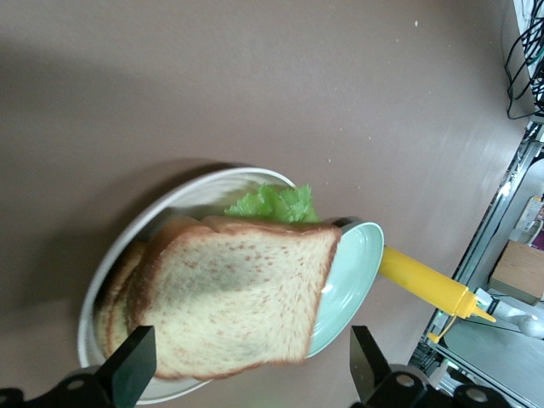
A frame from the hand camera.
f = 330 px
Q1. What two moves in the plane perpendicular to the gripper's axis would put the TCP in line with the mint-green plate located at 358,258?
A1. You'd move 0.129 meters right and 0.038 meters down.

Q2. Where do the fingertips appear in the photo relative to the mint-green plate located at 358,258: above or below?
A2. The fingertips appear below the mint-green plate located at 358,258 in the photo.

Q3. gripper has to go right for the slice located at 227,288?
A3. No.

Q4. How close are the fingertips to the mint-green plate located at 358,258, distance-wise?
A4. The fingertips are 0.333 meters from the mint-green plate.

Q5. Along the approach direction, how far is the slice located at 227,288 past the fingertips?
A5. Approximately 0.052 meters.

